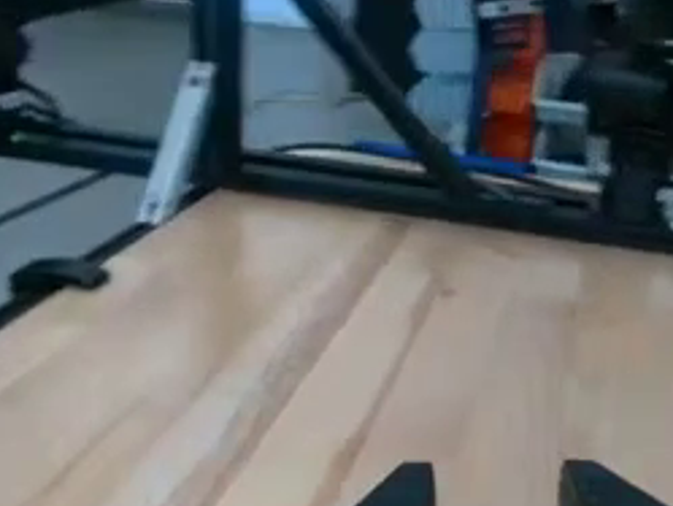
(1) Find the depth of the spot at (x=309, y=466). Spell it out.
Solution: sixteen inches
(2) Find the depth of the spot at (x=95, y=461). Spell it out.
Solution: sixteen inches
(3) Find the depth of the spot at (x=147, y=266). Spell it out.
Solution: twenty-five inches
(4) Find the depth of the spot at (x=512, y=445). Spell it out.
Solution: seventeen inches
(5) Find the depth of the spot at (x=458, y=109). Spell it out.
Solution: one hundred five inches
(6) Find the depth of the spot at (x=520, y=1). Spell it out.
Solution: twenty-two inches
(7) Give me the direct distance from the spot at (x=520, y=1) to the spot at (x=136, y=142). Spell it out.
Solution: sixteen inches
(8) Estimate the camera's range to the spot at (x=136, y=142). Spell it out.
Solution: thirty-three inches
